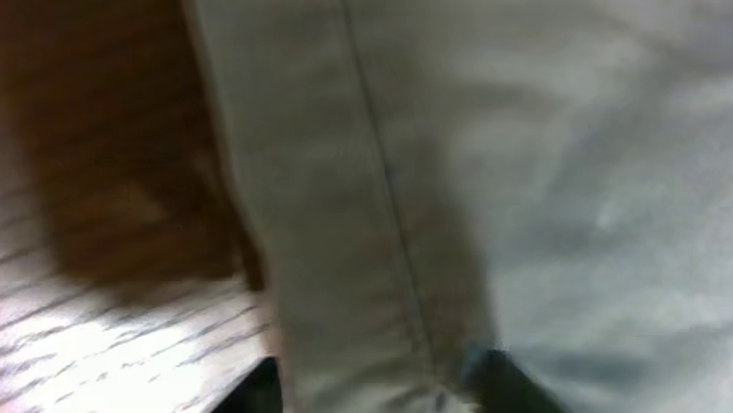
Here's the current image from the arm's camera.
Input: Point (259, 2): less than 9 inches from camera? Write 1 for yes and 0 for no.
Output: 1
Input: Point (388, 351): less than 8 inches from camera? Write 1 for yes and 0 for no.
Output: 1
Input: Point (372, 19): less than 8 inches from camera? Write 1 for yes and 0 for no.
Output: 1
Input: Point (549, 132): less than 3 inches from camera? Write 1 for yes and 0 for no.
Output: 0
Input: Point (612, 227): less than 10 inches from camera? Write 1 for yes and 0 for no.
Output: 1
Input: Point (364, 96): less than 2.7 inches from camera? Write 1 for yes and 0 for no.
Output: 0
